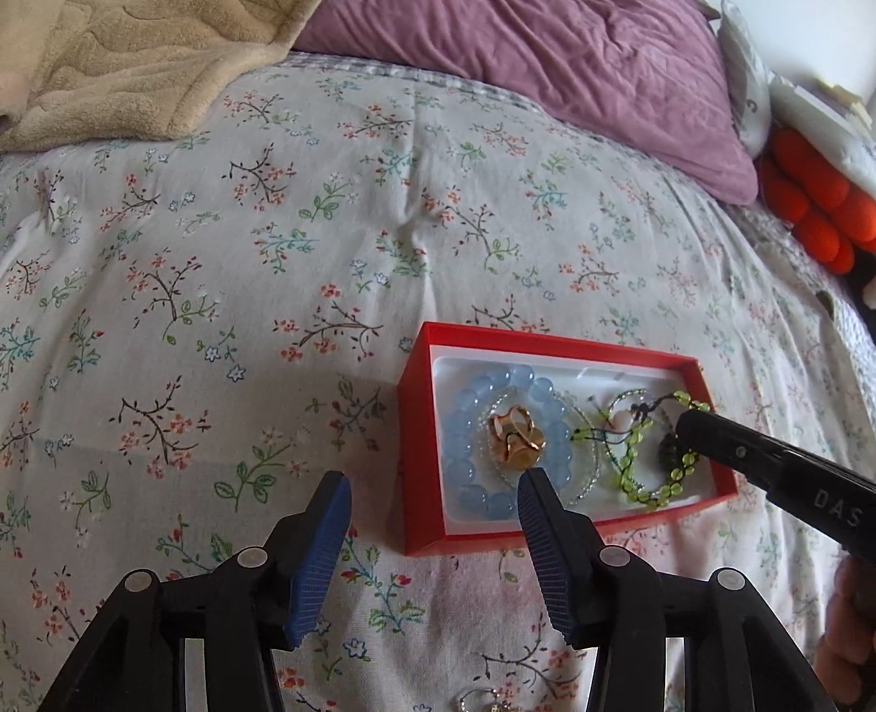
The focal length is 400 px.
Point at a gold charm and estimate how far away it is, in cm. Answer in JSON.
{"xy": [515, 438], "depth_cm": 17.1}
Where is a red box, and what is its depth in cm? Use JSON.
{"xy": [427, 537], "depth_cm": 14.5}
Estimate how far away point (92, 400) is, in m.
0.16
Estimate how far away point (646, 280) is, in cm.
32.7
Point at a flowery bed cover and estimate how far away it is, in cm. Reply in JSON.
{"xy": [214, 305], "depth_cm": 20.3}
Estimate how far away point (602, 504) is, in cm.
17.7
